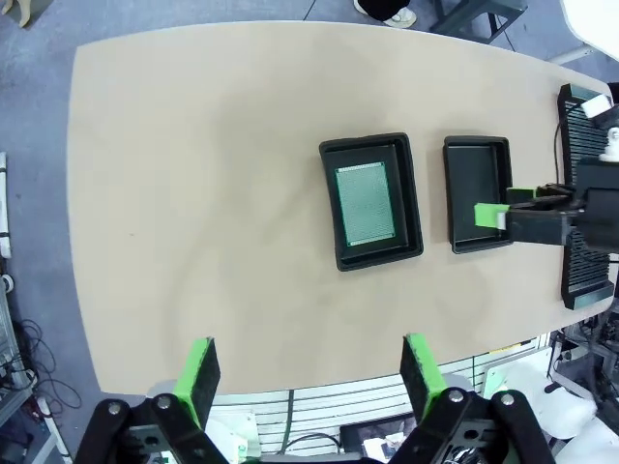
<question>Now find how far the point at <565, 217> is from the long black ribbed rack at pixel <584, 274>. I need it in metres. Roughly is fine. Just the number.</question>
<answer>0.56</answer>
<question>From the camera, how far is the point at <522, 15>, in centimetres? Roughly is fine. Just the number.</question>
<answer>151</answer>
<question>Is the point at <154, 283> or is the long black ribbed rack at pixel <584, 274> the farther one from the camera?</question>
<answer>long black ribbed rack at pixel <584, 274></answer>
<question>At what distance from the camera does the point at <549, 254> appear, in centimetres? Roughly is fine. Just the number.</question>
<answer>60</answer>
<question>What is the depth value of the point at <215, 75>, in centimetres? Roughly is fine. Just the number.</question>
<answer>47</answer>
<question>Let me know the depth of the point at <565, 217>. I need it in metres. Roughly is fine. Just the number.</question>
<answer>0.24</answer>
